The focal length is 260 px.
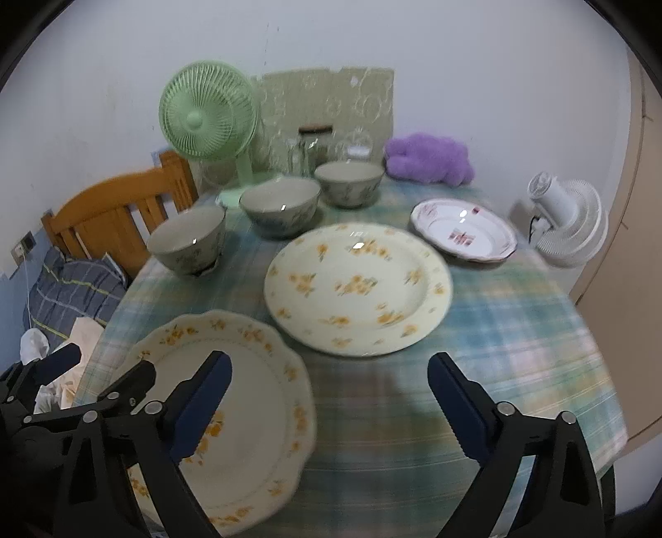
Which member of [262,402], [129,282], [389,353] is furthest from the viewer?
[129,282]

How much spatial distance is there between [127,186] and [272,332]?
765mm

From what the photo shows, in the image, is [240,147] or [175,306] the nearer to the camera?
[175,306]

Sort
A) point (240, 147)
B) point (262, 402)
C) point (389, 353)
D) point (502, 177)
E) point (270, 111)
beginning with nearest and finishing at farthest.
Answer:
point (262, 402) → point (389, 353) → point (240, 147) → point (270, 111) → point (502, 177)

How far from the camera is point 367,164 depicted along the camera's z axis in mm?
457

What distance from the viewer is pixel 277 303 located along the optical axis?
252 mm

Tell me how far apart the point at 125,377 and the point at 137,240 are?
34.71 inches

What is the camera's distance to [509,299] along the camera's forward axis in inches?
10.77

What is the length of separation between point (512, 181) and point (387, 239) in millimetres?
624

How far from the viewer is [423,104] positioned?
0.485 metres

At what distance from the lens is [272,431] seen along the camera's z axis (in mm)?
177

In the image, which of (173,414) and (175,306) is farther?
(175,306)

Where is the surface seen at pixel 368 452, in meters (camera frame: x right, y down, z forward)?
(0.032, 0.137, 0.170)

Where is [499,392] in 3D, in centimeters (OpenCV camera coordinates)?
(16.6, 10.7, 19.1)

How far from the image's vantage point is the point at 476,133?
0.519 metres

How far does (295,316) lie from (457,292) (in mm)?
200

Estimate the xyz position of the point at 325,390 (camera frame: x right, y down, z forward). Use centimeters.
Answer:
(-0.3, 9.7, 21.5)

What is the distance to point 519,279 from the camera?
0.299 meters

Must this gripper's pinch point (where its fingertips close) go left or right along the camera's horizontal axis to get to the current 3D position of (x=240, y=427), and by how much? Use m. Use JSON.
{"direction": "left", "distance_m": 0.076}

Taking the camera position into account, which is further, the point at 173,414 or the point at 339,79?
the point at 339,79

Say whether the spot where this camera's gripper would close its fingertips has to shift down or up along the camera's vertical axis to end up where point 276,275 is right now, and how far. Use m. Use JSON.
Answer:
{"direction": "up", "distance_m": 0.045}

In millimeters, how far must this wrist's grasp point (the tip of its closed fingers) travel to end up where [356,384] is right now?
107

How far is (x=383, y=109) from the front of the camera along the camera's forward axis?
50.6 centimetres

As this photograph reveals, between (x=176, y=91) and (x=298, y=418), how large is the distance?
522 mm

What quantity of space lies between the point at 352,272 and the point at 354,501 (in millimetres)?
252

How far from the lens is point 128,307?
0.300 m

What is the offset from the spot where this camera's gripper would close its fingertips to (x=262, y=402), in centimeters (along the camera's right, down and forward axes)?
(-5.8, 6.6, 6.8)
